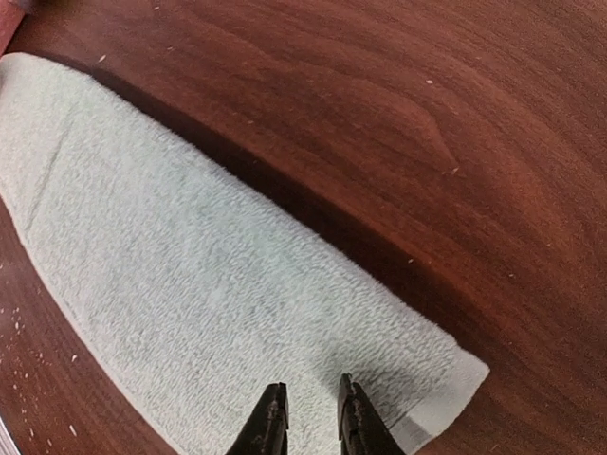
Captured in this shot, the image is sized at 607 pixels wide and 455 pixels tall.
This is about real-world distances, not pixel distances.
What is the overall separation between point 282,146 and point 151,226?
0.233 ft

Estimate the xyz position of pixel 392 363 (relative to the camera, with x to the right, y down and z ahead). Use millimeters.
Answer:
(29, 47, 101)

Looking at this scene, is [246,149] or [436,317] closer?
[436,317]

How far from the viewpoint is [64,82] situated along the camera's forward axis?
0.179 meters

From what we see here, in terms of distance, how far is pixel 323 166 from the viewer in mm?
122

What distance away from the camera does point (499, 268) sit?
0.100m

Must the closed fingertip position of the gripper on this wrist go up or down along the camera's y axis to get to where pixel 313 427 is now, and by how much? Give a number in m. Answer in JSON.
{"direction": "down", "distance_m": 0.023}

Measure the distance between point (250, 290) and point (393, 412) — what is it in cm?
7.0

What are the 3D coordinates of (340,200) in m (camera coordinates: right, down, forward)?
(0.012, -0.009, 0.119)

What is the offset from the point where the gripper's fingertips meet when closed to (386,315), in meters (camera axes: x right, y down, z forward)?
(0.025, -0.024, 0.012)

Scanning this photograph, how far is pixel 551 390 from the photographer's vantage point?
0.088m

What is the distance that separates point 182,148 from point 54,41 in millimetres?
259

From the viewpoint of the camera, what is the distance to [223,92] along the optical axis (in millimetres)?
139

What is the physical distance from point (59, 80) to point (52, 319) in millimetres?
182

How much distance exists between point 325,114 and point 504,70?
0.078 metres

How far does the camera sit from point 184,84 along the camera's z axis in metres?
0.147

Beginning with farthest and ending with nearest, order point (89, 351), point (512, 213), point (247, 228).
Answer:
point (89, 351), point (247, 228), point (512, 213)

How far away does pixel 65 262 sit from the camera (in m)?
0.158

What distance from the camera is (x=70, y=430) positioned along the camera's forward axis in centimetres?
16.1

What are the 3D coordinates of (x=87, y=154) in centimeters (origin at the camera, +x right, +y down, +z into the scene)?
(-13.2, -4.2, 15.9)

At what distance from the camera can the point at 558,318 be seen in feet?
0.298

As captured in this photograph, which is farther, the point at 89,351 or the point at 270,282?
the point at 89,351

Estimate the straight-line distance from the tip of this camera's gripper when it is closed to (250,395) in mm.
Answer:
37

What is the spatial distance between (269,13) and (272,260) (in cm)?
12.1

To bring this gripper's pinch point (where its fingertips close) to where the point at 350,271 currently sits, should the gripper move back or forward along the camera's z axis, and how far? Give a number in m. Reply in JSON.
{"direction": "forward", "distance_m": 0.018}

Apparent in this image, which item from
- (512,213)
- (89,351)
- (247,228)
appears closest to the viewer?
(512,213)

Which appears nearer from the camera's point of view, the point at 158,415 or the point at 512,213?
the point at 512,213
